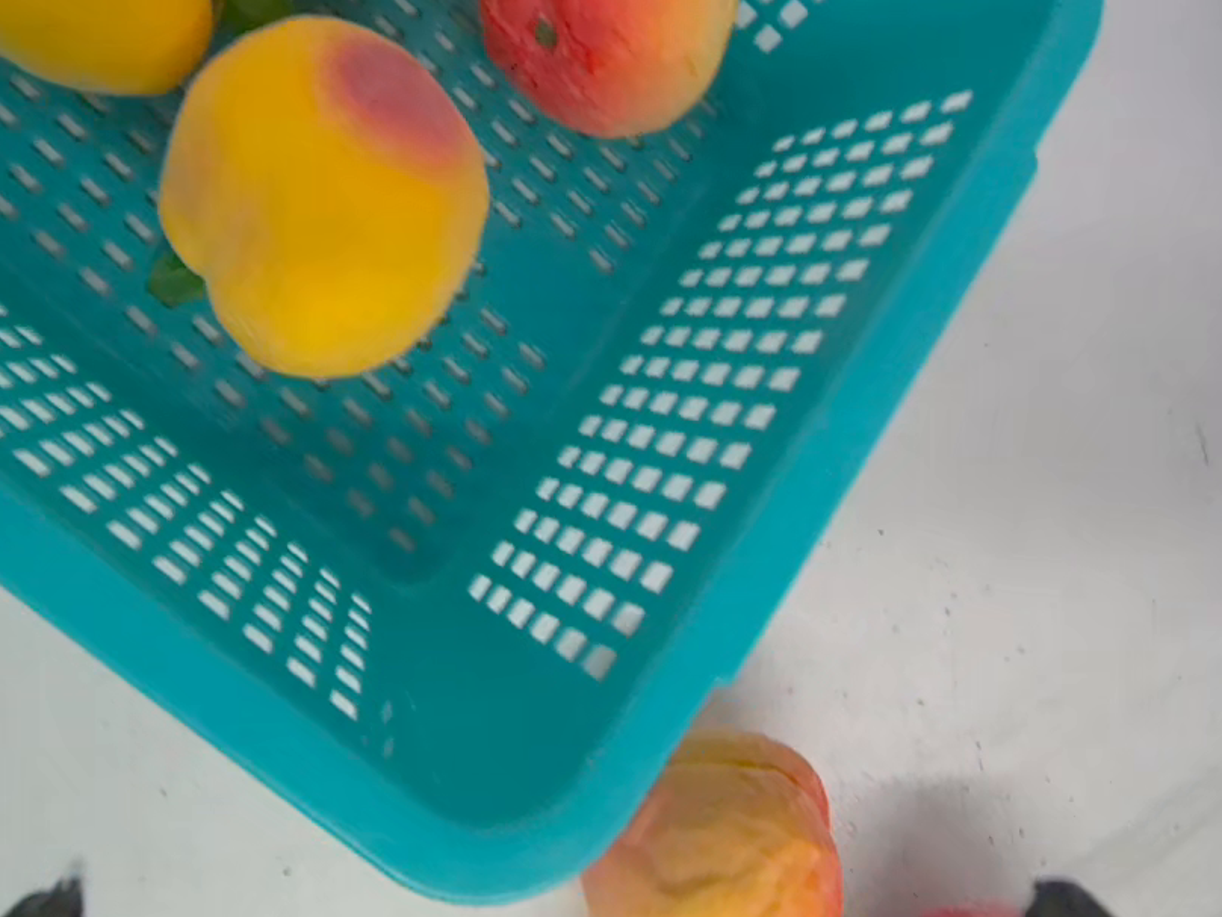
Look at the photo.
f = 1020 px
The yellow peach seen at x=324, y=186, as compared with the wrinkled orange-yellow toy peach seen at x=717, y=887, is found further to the left in the image.
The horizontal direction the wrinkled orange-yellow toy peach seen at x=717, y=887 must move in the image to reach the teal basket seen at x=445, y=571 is left.
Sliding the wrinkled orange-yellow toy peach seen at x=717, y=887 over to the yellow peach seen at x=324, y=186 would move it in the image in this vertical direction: up.
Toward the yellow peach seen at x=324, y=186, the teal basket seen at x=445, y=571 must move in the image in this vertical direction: up.
